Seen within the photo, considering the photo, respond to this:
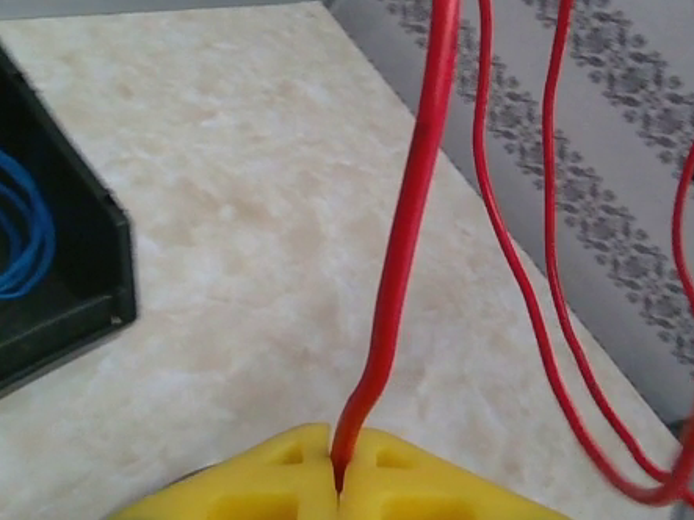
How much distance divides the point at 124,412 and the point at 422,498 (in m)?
0.325

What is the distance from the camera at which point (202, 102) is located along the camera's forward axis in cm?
54.4

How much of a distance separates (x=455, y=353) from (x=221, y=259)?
0.779ft

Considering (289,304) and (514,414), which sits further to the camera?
(514,414)

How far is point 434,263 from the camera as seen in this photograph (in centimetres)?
62.7

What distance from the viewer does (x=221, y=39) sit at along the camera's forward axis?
0.610m

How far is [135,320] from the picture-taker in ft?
1.190

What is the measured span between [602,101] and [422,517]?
0.719m

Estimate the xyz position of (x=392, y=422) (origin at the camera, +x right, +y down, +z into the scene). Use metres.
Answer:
(0.035, 0.125, 0.482)

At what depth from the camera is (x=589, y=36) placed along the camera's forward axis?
68.4 centimetres

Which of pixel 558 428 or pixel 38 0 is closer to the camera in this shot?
pixel 38 0

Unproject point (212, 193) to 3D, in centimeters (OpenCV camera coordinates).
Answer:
(-10.9, -5.4, 49.5)

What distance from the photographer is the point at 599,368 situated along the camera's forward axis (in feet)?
2.345

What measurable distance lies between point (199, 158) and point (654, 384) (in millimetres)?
627

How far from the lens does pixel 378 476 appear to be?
0.251 ft

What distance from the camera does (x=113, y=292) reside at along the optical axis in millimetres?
348

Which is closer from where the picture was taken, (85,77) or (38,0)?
(85,77)

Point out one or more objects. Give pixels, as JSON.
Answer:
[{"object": "red wire", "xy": [415, 169]}]
